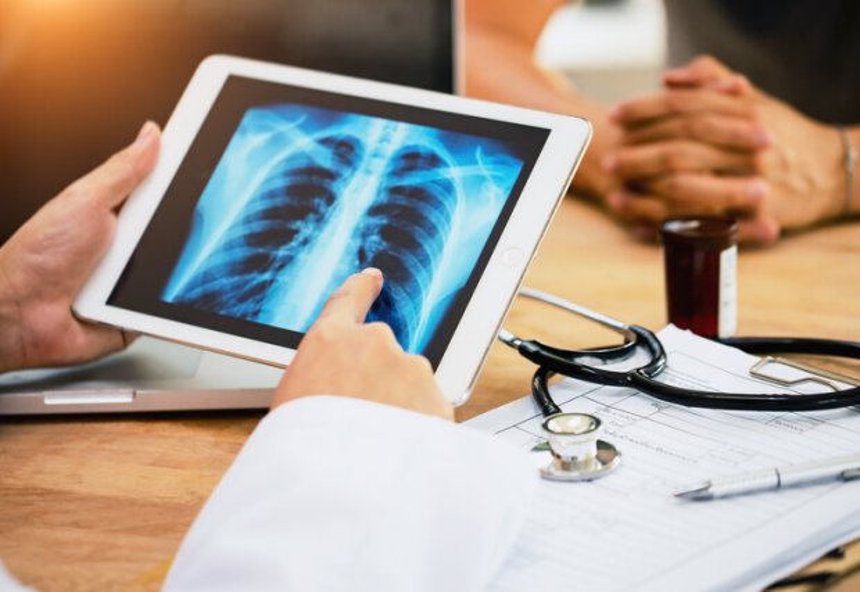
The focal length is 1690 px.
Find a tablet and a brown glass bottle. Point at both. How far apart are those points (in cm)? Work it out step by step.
Tablet: at (333, 214), depth ~ 101.6 cm
Brown glass bottle: at (701, 275), depth ~ 108.2 cm
Offset in the image plane ~ 23.4 cm
Depth offset = 108.2 - 101.6 = 6.6 cm
Total distance = sqrt(offset in the image plane**2 + depth offset**2) = sqrt(23.4**2 + 6.6**2) = 24.3 cm
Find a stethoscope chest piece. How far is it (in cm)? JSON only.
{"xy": [577, 448], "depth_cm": 88.5}
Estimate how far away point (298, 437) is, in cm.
81.6
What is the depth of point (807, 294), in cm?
117.0
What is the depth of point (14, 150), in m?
1.120
